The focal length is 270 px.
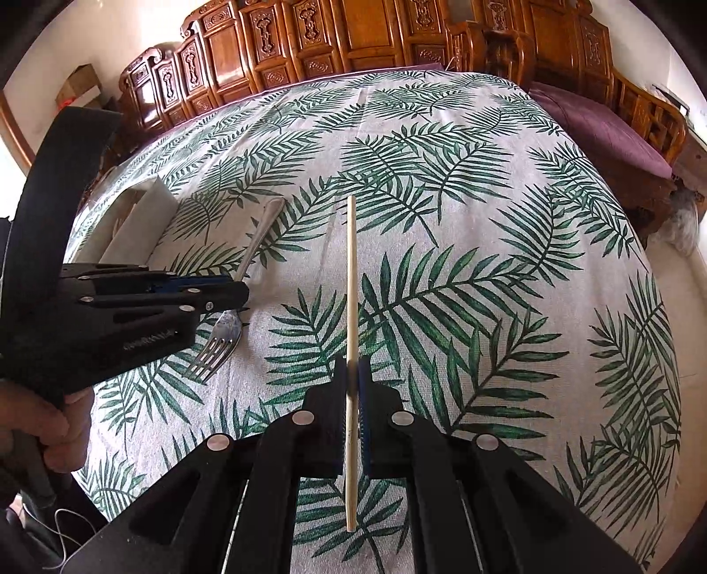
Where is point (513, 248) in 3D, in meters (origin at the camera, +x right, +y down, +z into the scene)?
(0.113, -0.035, 0.164)

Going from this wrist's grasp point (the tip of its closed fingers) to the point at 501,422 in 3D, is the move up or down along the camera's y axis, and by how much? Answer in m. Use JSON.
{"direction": "down", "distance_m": 0.028}

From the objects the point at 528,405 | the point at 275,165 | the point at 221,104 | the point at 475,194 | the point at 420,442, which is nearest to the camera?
the point at 420,442

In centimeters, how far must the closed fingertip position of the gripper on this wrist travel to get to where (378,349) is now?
2.6

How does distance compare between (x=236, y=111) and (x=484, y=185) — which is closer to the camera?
(x=484, y=185)

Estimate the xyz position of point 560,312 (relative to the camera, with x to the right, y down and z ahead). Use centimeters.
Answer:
(13.3, 0.9, 13.6)

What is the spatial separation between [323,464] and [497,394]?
10.2 cm

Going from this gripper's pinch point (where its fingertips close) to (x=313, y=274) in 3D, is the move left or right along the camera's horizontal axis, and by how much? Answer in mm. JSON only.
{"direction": "left", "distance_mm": 27}

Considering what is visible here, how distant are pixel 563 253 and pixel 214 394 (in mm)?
264

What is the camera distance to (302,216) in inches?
8.65

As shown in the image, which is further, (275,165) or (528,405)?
(275,165)

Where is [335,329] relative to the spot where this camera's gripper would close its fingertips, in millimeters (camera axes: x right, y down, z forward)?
(-11, -18, 32)

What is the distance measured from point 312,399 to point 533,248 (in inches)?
6.90

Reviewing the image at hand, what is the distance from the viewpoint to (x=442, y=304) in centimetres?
15.6

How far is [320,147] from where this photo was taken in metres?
0.281

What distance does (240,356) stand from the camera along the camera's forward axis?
164 millimetres

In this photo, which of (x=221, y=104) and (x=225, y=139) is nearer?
(x=225, y=139)

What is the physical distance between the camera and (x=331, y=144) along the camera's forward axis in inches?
10.97

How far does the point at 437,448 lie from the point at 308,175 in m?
0.258

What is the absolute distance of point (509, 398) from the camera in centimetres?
12.0

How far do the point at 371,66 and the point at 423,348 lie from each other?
1.231 m

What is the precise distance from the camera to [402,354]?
0.479ft

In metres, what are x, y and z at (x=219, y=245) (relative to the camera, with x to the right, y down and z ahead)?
(-0.121, -0.048, 0.225)

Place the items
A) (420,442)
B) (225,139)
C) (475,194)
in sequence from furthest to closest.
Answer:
(225,139) → (475,194) → (420,442)

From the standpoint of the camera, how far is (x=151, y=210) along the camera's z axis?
0.241 metres

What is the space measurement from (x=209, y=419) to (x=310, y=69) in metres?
1.339

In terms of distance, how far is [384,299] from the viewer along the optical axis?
0.166 m
